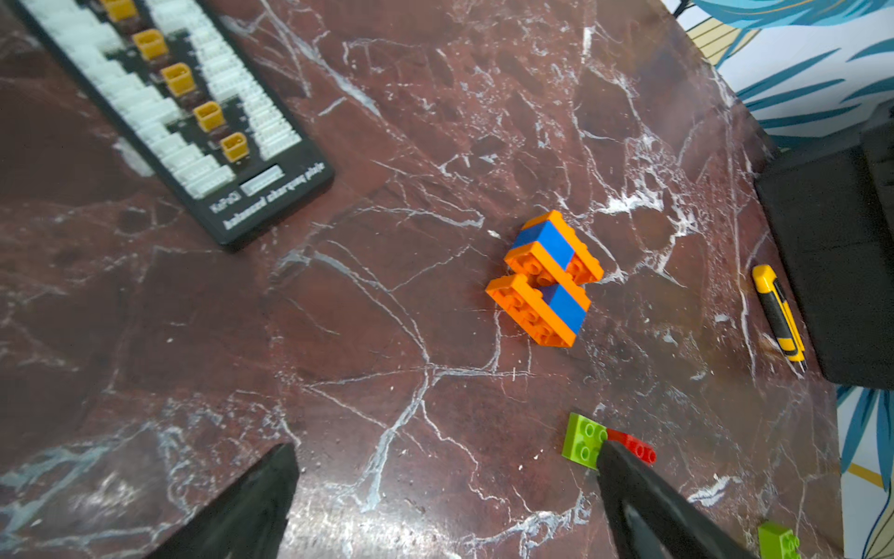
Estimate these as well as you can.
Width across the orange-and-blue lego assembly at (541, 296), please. 6.9 centimetres.
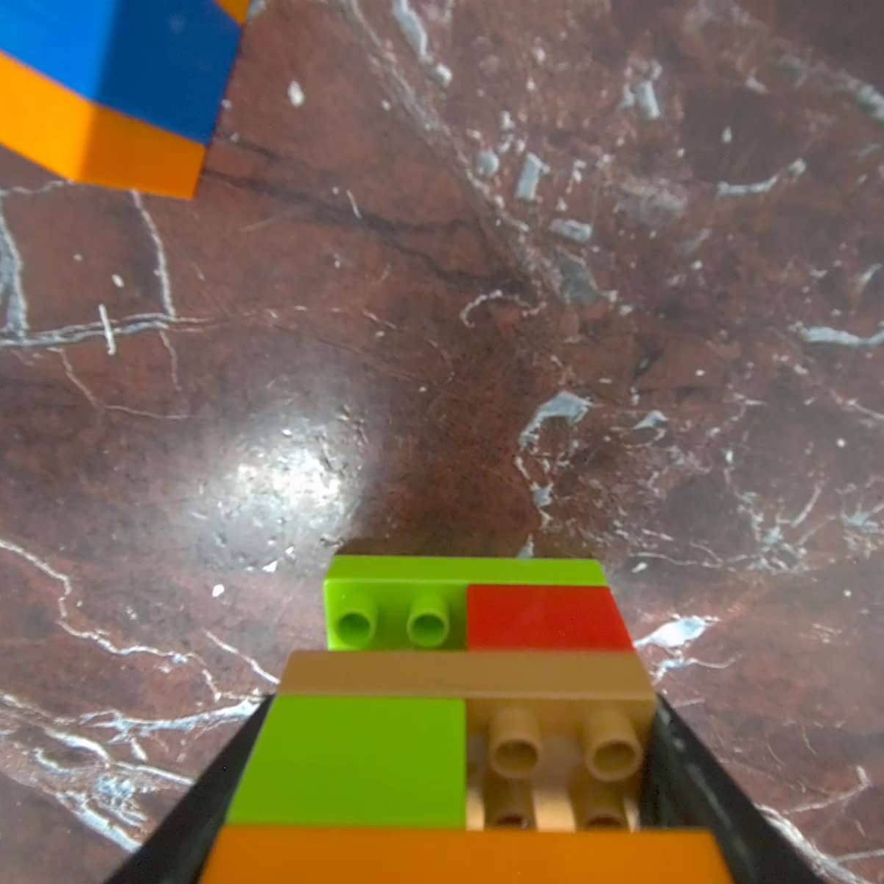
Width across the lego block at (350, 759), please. 1.8 centimetres.
